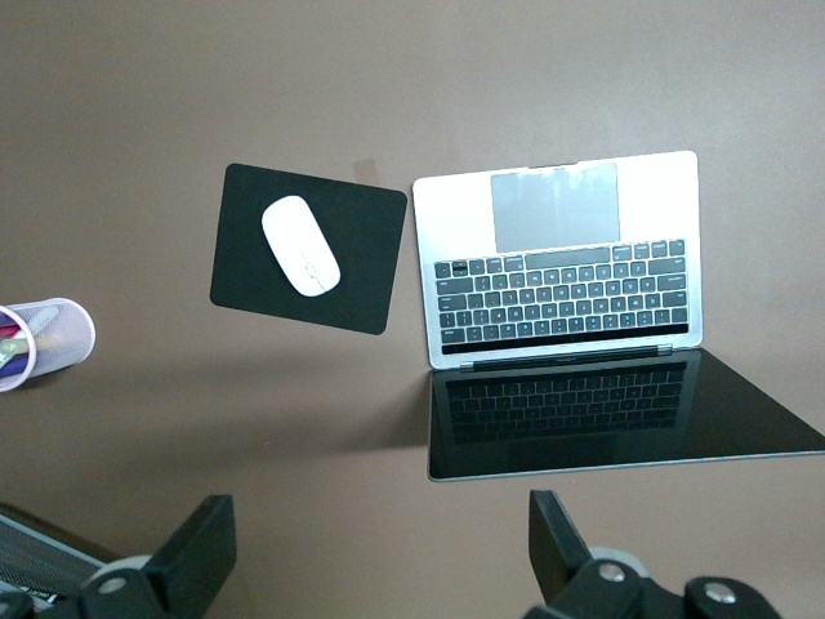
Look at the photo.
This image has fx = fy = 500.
Query: The laptop at <569, 261> — how far ahead of the fingertips along the approach axis? Answer in a sentence.
Result: The forward offset of the laptop at <569, 261> from the gripper's fingertips along the tool axis is 38.8 cm.
Query: Tell me whether the laptop at <569, 261> is left or right of the end effector. Tell me briefly.
Result: The laptop at <569, 261> is positioned to the gripper's right.
Query: Looking through the wrist camera, do I go up or down to face the laptop at <569, 261> head-on? Answer in a sentence.
Result: In the gripper's camera frame, the direction toward the laptop at <569, 261> is up.
